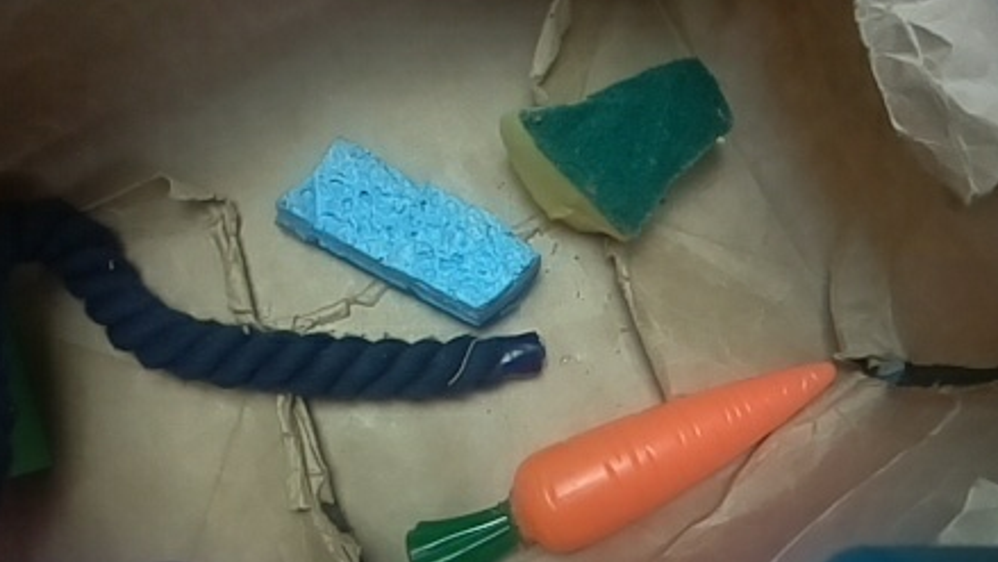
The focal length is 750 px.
Shove the carrot near (655, 460) away from the blue sponge near (410, 226): does it go left or right in this picture? Answer: right
For a viewer looking at a mirror reflection of this photo, which item sits on the left-hand side, the green sponge near (628, 139) or the blue sponge near (410, 226)? Answer: the green sponge
